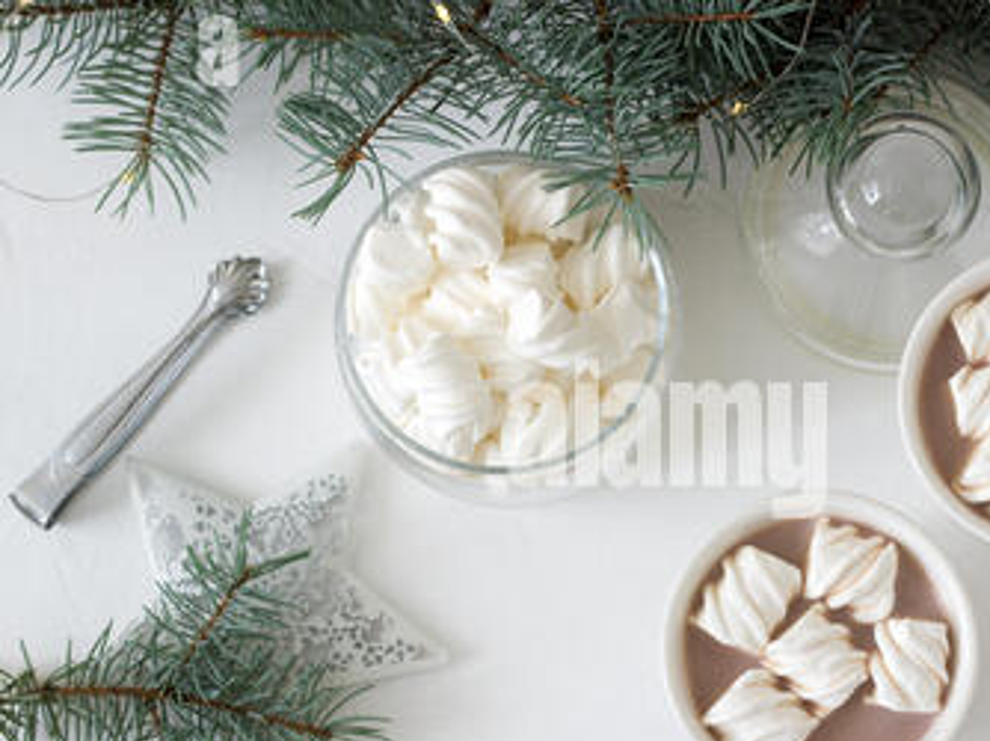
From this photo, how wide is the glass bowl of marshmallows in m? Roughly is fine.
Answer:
0.11 meters
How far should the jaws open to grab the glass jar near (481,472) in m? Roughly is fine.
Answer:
0.11 meters
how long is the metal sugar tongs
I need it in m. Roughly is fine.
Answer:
0.12 meters
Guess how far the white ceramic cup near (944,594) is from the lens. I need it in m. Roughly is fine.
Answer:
0.61 meters
